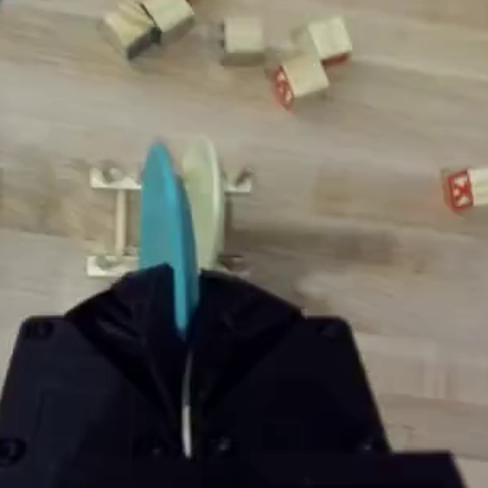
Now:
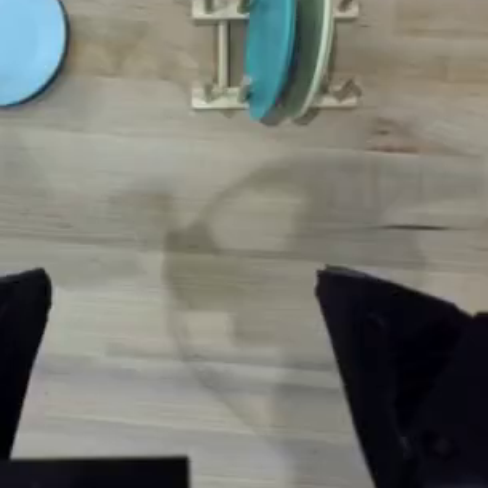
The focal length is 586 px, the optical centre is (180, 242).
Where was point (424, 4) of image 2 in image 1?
[340, 188]
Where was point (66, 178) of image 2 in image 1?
out of view
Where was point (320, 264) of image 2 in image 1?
hidden
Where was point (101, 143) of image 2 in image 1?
[16, 299]
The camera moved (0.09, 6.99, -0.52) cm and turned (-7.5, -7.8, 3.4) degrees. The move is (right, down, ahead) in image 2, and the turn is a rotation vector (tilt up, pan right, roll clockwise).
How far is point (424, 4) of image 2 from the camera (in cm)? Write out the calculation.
Match in image 1: (340, 188)
Lens distortion: small
Corrected for the turn = (340, 188) rotated by (7.5, 7.8, -3.4) degrees = (428, 92)
Parallax in y = 92 − 4 = 88 px
Pixels from centre = 92 − 242 = -150 px
Depth = (focal length × move down − pixels from centre × move ahead) ÷ parallax = (586 × 6.99 − (-150) × (-0.52)) ÷ 88 = (4096.14 − 78) ÷ 88 = 4018.14 ÷ 88 = 45.7 cm
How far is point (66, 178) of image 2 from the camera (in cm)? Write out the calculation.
Match in image 1: out of view, so can't triangulate
Depth by eye ≈ 47.7 cm
